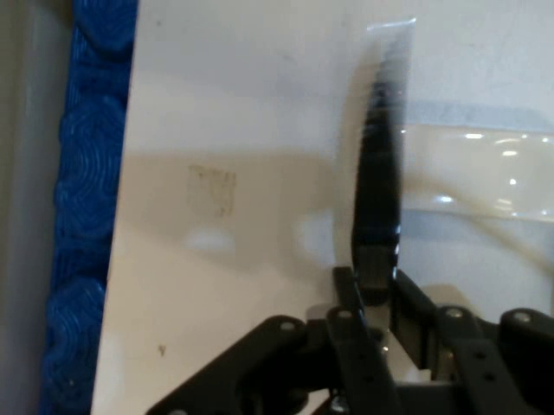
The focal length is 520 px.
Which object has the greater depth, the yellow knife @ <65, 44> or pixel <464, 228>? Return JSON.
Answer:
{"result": null}
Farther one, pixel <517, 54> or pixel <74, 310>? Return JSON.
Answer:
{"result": "pixel <74, 310>"}
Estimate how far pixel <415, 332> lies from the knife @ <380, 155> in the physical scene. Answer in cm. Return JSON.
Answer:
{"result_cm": 5.2}
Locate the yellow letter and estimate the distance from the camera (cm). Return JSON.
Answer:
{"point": null, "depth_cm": null}
